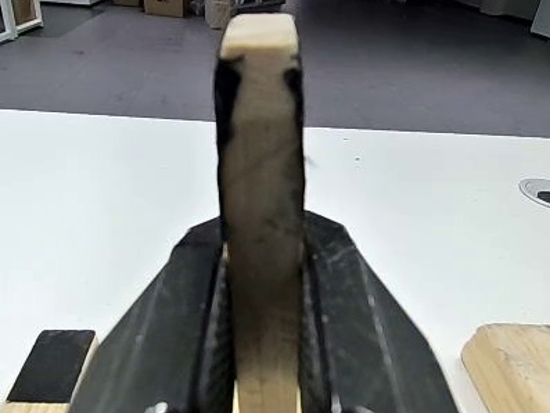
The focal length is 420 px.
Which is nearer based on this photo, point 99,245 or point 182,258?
point 182,258

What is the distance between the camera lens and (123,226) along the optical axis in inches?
11.23

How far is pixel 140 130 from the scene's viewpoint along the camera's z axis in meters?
0.42

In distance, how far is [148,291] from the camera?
0.221ft

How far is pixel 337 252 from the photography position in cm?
7.4

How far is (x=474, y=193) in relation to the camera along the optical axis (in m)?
0.37

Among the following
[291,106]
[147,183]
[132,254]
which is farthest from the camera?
[147,183]

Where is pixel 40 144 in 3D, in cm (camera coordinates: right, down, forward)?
(-20.8, -5.5, 37.4)

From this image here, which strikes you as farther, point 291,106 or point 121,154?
point 121,154

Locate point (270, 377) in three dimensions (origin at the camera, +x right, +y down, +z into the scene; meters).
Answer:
(-0.001, 0.033, 0.080)

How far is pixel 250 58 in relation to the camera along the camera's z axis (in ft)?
0.20

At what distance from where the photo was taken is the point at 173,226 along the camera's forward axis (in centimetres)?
29.0

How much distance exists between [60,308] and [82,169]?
0.16 m

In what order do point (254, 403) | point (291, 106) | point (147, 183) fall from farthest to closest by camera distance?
point (147, 183) → point (254, 403) → point (291, 106)

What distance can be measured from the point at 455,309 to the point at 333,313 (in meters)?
0.21

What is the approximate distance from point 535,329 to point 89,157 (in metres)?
0.34

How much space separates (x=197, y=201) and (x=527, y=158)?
355 millimetres

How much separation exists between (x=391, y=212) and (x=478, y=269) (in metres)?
0.08

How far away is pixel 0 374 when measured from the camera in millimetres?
186

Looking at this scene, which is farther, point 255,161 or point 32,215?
point 32,215

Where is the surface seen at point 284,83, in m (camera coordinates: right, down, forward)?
(0.001, -0.018, 0.062)

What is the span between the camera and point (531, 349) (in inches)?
7.41
